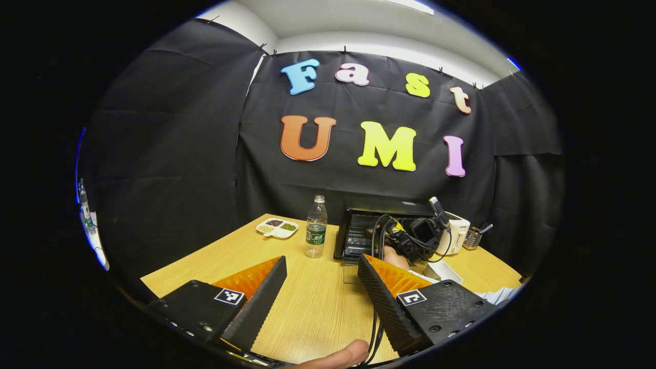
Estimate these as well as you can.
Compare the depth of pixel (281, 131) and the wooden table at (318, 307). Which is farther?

pixel (281, 131)

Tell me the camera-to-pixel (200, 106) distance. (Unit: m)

0.486

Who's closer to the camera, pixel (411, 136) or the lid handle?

no lid handle in this image

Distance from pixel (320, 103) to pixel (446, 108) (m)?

0.830

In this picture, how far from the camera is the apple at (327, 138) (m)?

no apple in this image

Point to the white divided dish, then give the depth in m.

(277, 227), 0.605m

